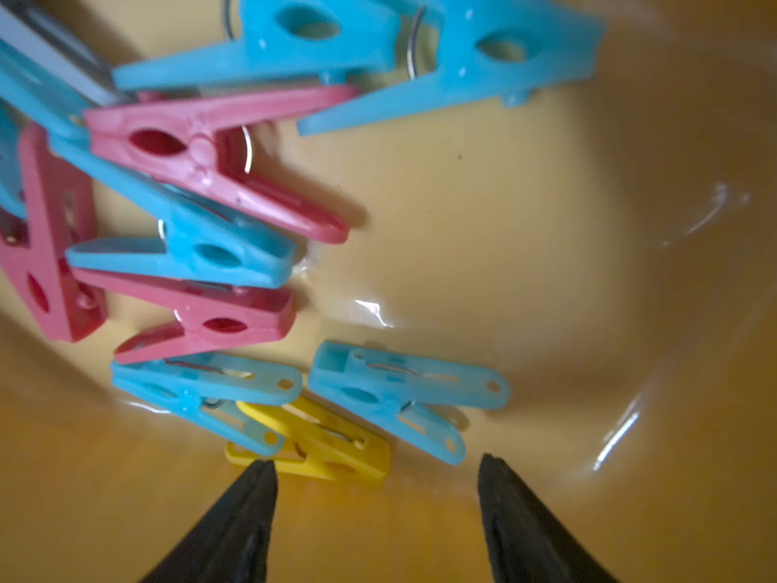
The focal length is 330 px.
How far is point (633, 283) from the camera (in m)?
0.084
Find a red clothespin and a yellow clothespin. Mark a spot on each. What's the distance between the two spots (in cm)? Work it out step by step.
Red clothespin: at (177, 140), depth ≈ 7.2 cm
Yellow clothespin: at (329, 448), depth ≈ 10.7 cm
Difference in the image plane ≈ 8.3 cm
Depth difference = 10.7 - 7.2 = 3.5 cm
Distance = sqrt(difference in the image plane^2 + depth difference^2) = sqrt(8.3^2 + 3.5^2) = 9.0 cm
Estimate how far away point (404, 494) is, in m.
0.120
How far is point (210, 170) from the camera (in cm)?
7.0
